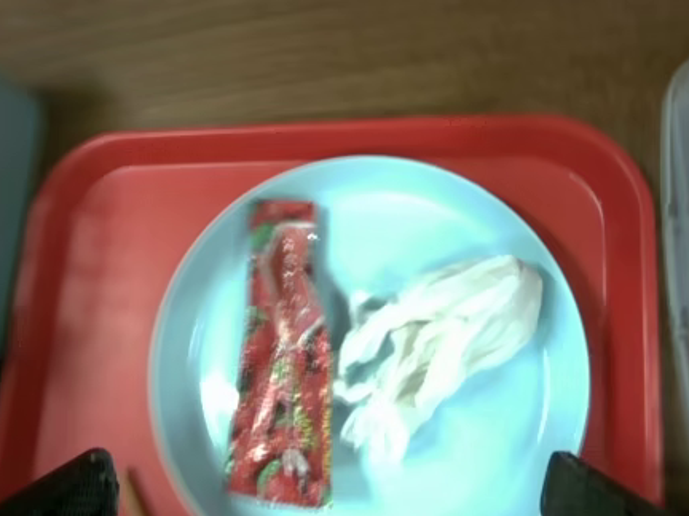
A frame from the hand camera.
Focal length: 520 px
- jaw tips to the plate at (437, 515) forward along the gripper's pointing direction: 84 mm
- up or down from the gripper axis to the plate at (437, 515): down
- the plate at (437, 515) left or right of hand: right
